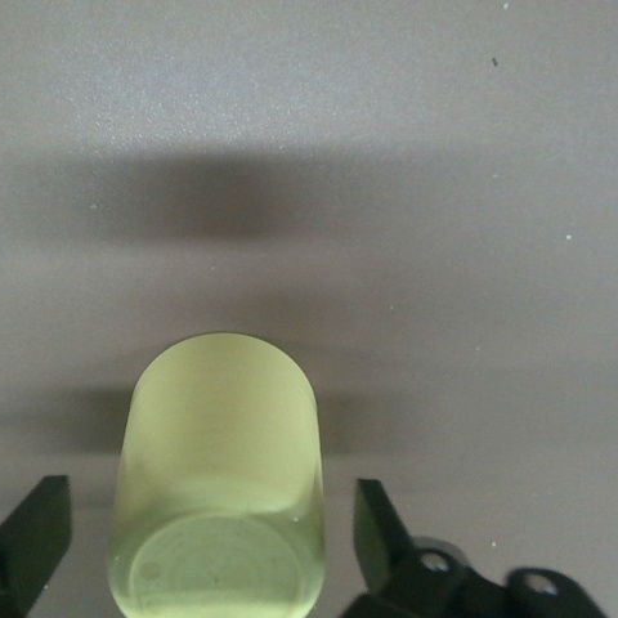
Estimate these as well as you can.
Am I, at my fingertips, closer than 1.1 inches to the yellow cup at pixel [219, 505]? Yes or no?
no

